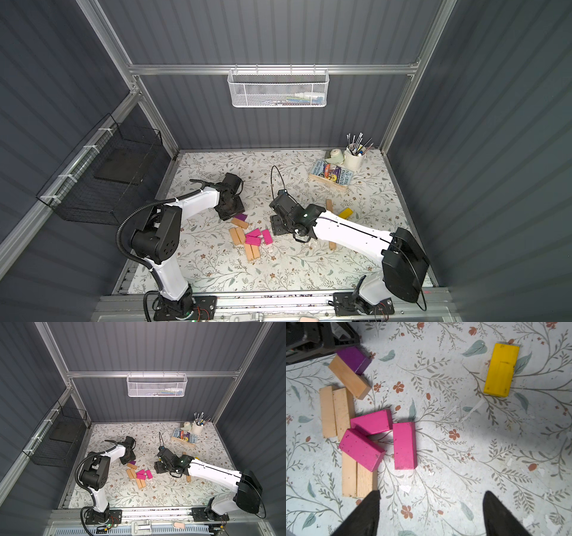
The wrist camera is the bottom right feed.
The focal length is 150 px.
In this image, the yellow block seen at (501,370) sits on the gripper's right.
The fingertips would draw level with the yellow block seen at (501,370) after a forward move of 13.1 centimeters.
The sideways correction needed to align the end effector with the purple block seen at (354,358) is 12.1 centimeters left.
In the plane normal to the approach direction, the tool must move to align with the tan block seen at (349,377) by 12.8 centimeters left and 2.9 centimeters up.
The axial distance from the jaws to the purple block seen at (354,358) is 18.1 centimeters.
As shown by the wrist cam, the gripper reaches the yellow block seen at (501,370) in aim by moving up.
